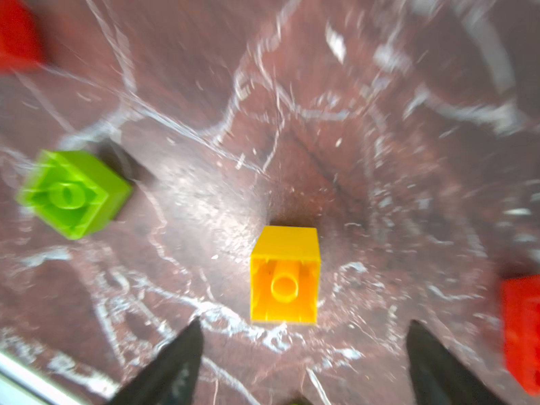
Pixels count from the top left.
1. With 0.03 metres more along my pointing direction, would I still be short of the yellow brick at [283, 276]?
No
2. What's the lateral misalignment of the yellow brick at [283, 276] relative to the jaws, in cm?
1.0 left
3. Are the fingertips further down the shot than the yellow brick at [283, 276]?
Yes
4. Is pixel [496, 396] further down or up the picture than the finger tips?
Down
